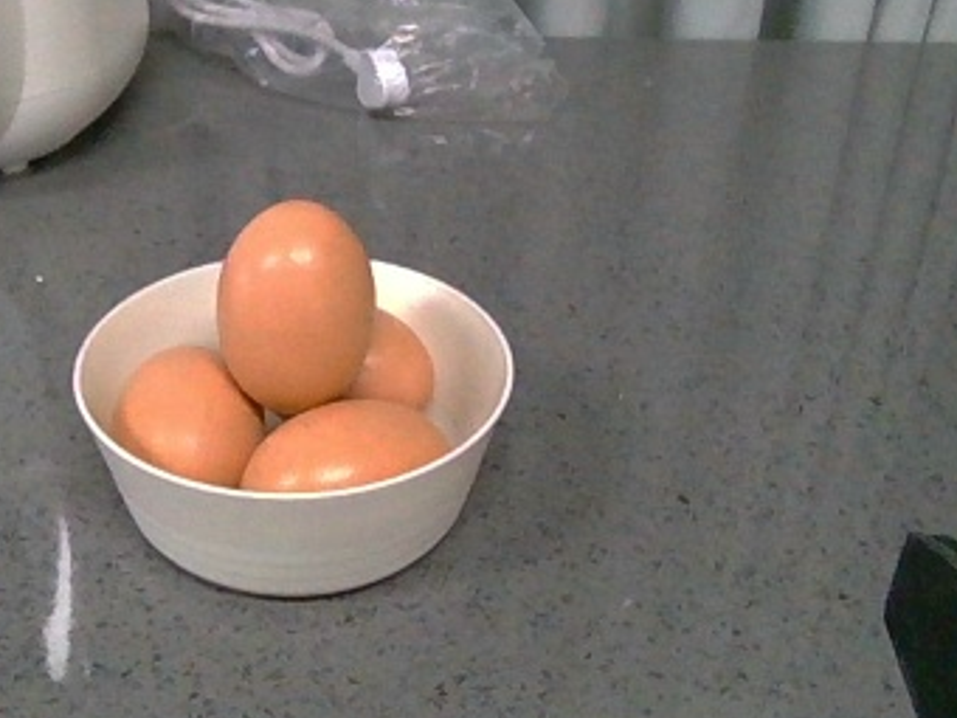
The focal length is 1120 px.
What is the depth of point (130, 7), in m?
0.560
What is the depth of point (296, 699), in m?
0.266
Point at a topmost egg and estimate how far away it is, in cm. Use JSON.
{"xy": [299, 294], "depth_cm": 28.8}
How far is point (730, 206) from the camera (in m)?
0.502
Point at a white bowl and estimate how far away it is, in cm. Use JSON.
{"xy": [350, 539], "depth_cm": 27.4}
